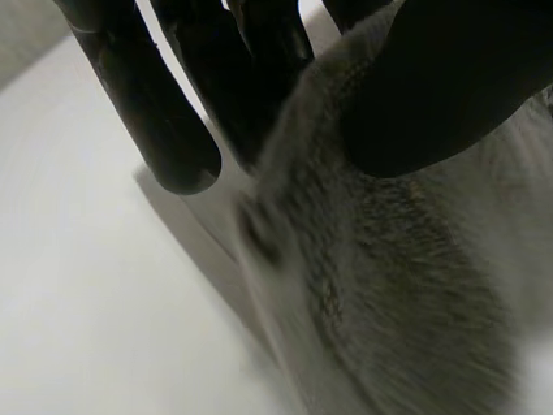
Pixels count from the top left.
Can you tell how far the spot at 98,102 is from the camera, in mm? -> 454
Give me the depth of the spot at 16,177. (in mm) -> 448
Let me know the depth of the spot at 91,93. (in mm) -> 467
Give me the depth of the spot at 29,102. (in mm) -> 504
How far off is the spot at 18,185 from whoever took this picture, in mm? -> 440
